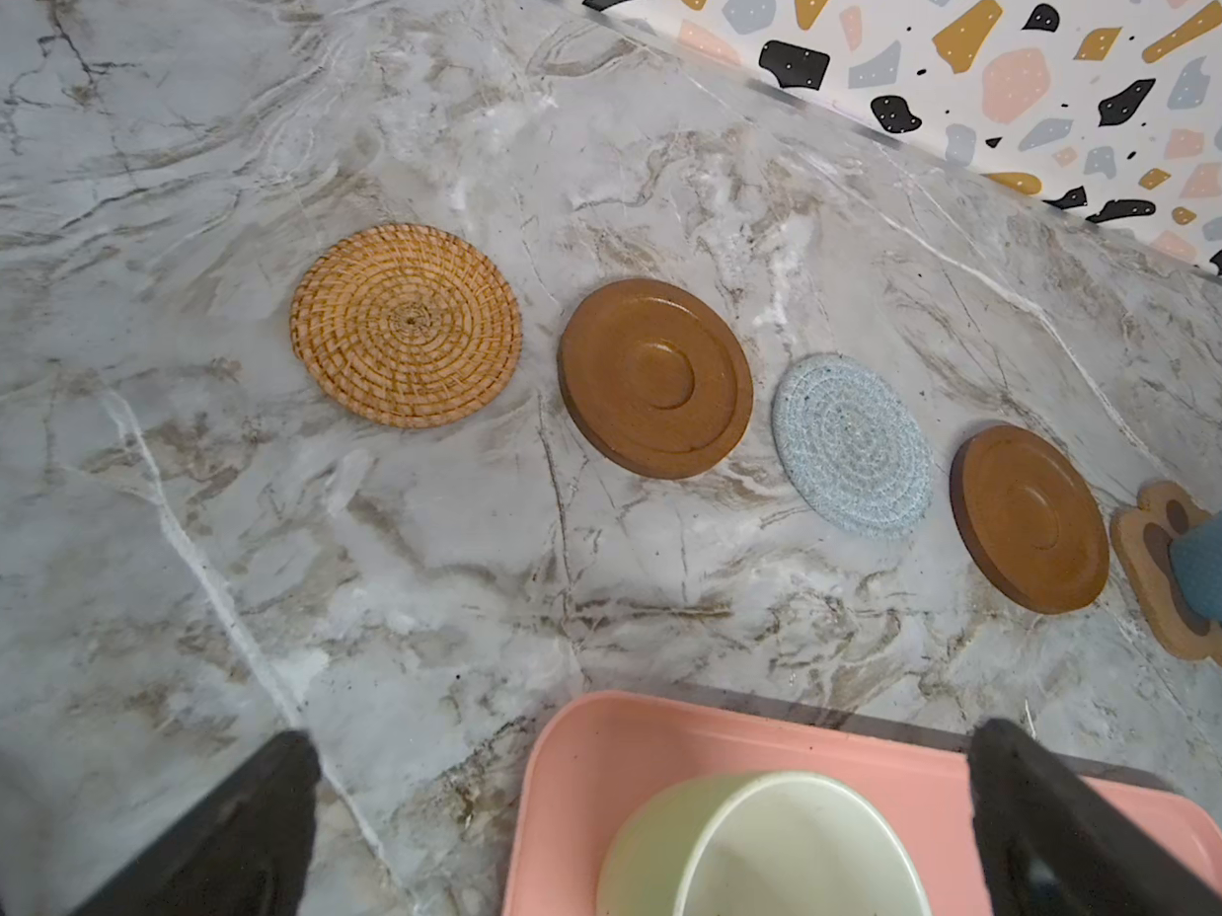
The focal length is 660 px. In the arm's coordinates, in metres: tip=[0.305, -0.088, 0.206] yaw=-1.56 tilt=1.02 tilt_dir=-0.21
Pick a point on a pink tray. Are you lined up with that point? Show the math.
Pink tray: pixel (621, 744)
Where the gripper would land if it went straight down: (456, 795)
Error right in the picture ~ 0.065 m
Error up in the picture ~ 0.016 m
Picture right, in the arm's axes = (cos(yaw), sin(yaw)) = (cos(-1.56), sin(-1.56)) = (0.011, -1.000)
Picture up, in the arm's axes = (-sin(yaw), cos(yaw)) = (1.000, 0.011)
Move = error right * picture right + error up * picture up = 0.065 * (0.011, -1.000) + 0.016 * (1.000, 0.011) = (0.017, -0.065) m
Target = tip + move = (0.305, -0.088) + (0.017, -0.065) = (0.322, -0.153) m
Distance to move = sqrt(0.017**2 + (-0.065)**2) = 0.067 m
Lined up (within 0.02 m)? 0.067 >= 0.02, so no
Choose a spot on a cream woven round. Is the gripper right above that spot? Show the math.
Cream woven round: pixel (404, 313)
Where the gripper would land if it went straight down: (456, 795)
Error right in the picture ~ -0.051 m
Error up in the picture ~ 0.193 m
Picture right, in the arm's axes = (cos(yaw), sin(yaw)) = (cos(-1.56), sin(-1.56)) = (0.011, -1.000)
Picture up, in the arm's axes = (-sin(yaw), cos(yaw)) = (1.000, 0.011)
Move = error right * picture right + error up * picture up = -0.051 * (0.011, -1.000) + 0.193 * (1.000, 0.011) = (0.192, 0.053) m
Target = tip + move = (0.305, -0.088) + (0.192, 0.053) = (0.497, -0.035) m
Distance to move = sqrt(0.192**2 + 0.053**2) = 0.199 m
Lined up (within 0.02 m)? 0.199 >= 0.02, so no
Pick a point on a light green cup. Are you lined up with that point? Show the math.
Light green cup: pixel (752, 860)
Where the gripper would land if it went straight down: (456, 795)
Error right in the picture ~ 0.106 m
Error up in the picture ~ -0.021 m
Picture right, in the arm's axes = (cos(yaw), sin(yaw)) = (cos(-1.56), sin(-1.56)) = (0.011, -1.000)
Picture up, in the arm's axes = (-sin(yaw), cos(yaw)) = (1.000, 0.011)
Move = error right * picture right + error up * picture up = 0.106 * (0.011, -1.000) + (-0.021) * (1.000, 0.011) = (-0.020, -0.106) m
Target = tip + move = (0.305, -0.088) + (-0.020, -0.106) = (0.285, -0.194) m
Distance to move = sqrt((-0.020)**2 + (-0.106)**2) = 0.108 m
Lined up (within 0.02 m)? 0.108 >= 0.02, so no
